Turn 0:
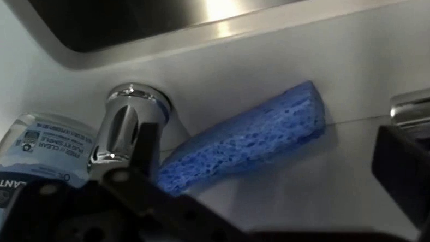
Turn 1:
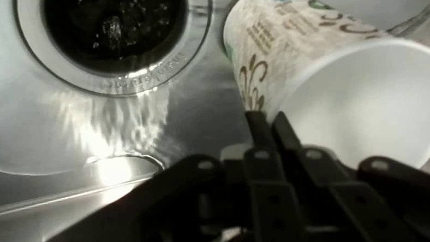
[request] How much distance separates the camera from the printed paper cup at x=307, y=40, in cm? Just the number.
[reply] 16.2
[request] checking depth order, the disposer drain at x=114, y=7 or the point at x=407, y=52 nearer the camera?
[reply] point at x=407, y=52
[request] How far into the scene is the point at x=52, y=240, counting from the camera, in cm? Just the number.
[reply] 9.0
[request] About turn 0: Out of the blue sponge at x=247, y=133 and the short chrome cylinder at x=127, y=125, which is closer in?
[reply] blue sponge
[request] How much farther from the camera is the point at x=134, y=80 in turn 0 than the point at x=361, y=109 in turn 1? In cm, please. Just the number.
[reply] 6.7
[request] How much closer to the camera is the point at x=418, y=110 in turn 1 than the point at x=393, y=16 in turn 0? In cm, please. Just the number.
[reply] 4.6
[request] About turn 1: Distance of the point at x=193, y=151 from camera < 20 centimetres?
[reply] no
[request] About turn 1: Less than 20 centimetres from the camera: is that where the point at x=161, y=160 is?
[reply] no
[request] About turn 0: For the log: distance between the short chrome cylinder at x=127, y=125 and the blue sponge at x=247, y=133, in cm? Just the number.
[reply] 8.2
